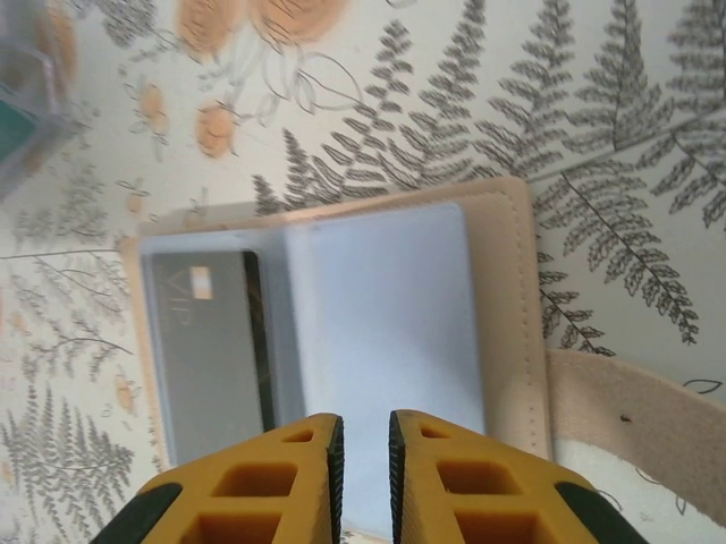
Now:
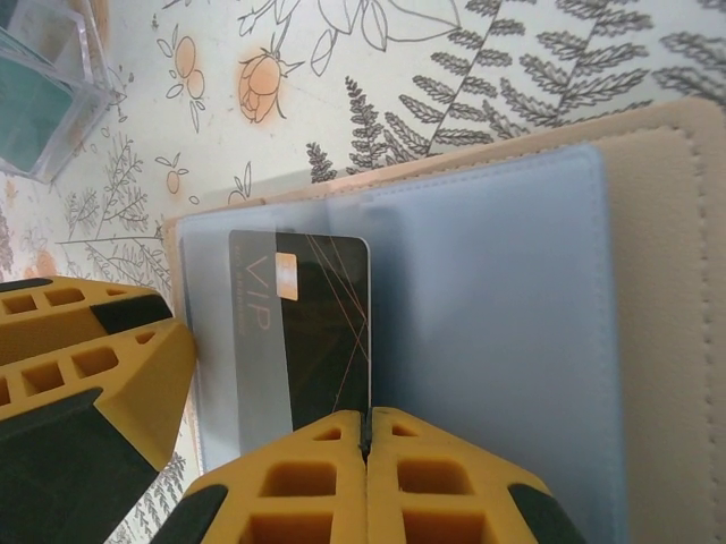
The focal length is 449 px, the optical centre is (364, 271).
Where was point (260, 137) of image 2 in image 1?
[215, 169]
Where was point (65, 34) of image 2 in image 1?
[30, 70]
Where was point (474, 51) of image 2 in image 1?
[370, 119]
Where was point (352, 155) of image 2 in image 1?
[287, 185]
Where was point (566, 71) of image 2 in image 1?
[426, 137]
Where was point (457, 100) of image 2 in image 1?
[361, 150]
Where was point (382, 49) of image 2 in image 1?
[310, 111]
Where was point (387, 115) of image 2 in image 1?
[313, 157]
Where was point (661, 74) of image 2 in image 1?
[477, 144]
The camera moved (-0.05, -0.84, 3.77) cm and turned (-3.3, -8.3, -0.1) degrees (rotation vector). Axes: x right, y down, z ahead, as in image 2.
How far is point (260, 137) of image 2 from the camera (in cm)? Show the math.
In image 1: (215, 169)
Lens distortion: small
With the camera's turn undone = (215, 169) rotated by (3.3, 8.3, 0.1) degrees = (283, 145)
Parallax in x = 283 - 260 = 23 px
Pixels from centre = 283 - 364 = -81 px
Depth = (focal length * move right - pixels from centre * move ahead) / parallax = (449 * (-0.05) - (-81) * 3.77) / 23 = (-22.45 - (-305.37)) / 23 = 282.92 / 23 = 12.3 cm
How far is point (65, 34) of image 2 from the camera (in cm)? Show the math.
In image 1: (30, 70)
Lens distortion: small
With the camera's turn undone = (30, 70) rotated by (3.3, 8.3, 0.1) degrees = (115, 57)
Parallax in x = 115 - 65 = 50 px
Pixels from centre = 115 - 364 = -249 px
Depth = (focal length * move right - pixels from centre * move ahead) / parallax = (449 * (-0.05) - (-249) * 3.77) / 50 = (-22.45 - (-938.73)) / 50 = 916.28 / 50 = 18.3 cm
